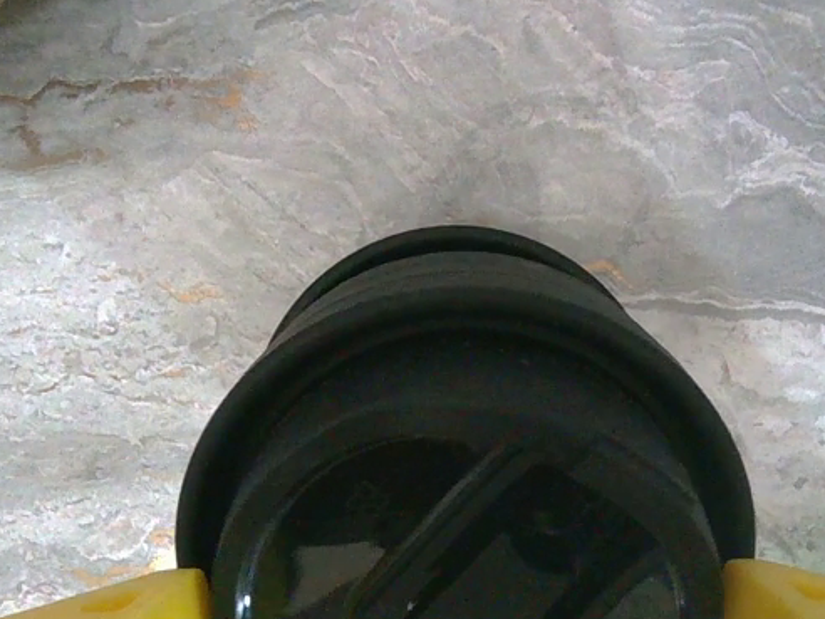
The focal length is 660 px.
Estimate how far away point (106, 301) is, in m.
0.168
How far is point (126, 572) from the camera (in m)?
0.185
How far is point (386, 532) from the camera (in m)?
0.087
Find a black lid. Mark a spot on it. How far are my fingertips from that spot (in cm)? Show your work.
Where the fingertips would meet: pixel (465, 597), depth: about 9.3 cm
Black lid: pixel (465, 504), depth: about 8.4 cm
Forward = object depth - fingertip depth = 8.4 - 9.3 = -0.9 cm
Right of the fingertips: about 0.0 cm
Down from the fingertips: about -1.6 cm
Straight-line distance = sqrt(forward^2 + right^2 + down^2) = sqrt((-0.9)^2 + 0.0^2 + (-1.6)^2) = 1.8 cm
